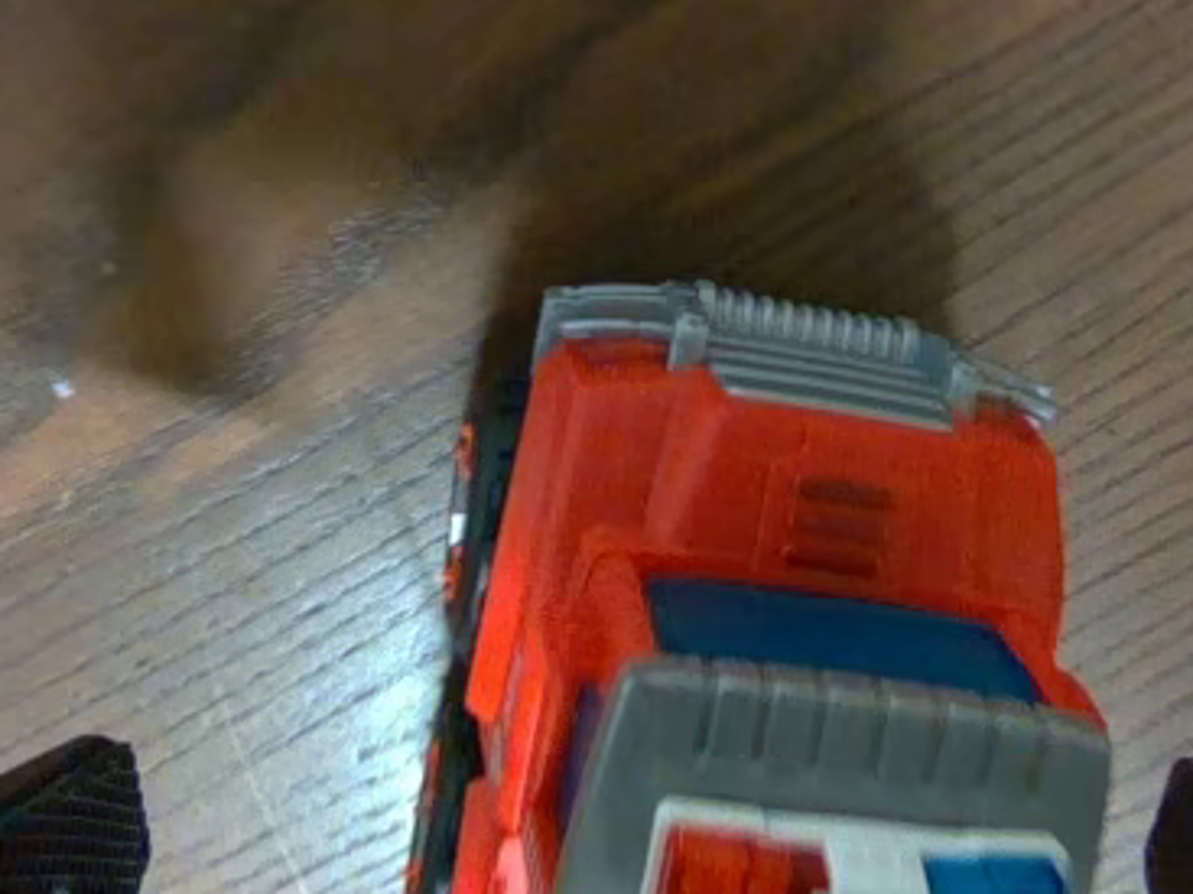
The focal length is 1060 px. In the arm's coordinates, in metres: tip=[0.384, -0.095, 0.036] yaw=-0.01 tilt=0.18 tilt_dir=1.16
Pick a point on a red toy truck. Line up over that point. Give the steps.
Red toy truck: pixel (765, 768)
Where the gripper would land: (628, 838)
Error right in the image ~ 0.008 m
Error up in the image ~ 0.018 m
Image right, in the arm's axes = (cos(yaw), sin(yaw)) = (cos(-0.01), sin(-0.01)) = (1.000, -0.010)
Image up, in the arm's axes = (-sin(yaw), cos(yaw)) = (0.010, 1.000)
Move = error right * image right + error up * image up = 0.008 * (1.000, -0.010) + 0.018 * (0.010, 1.000) = (0.008, 0.018) m
Target = tip + move = (0.384, -0.095) + (0.008, 0.018) = (0.392, -0.077) m
Distance to move = sqrt(0.008**2 + 0.018**2) = 0.01970 m
Lined up before moving (within 0.02 m)? 0.01970 < 0.02, so yes
